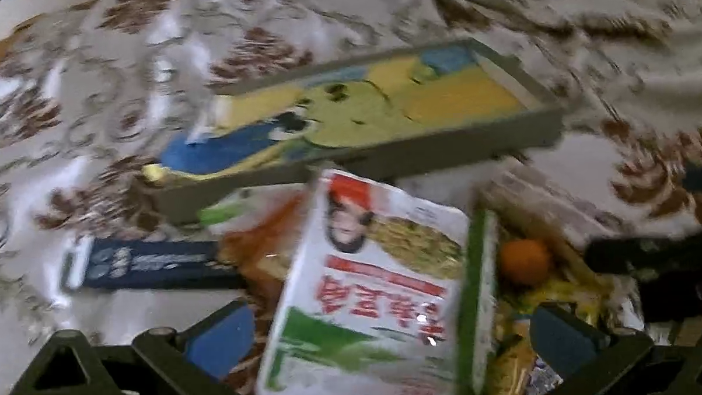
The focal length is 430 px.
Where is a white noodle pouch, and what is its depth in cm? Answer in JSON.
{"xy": [363, 345], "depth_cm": 19.8}
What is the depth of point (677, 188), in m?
0.288
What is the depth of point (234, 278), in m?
0.264
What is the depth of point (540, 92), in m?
0.374
